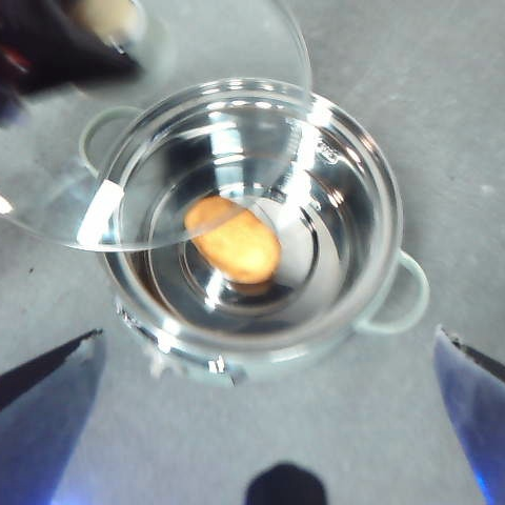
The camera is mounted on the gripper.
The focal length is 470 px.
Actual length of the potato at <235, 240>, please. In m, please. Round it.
0.09
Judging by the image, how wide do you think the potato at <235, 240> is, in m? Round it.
0.06
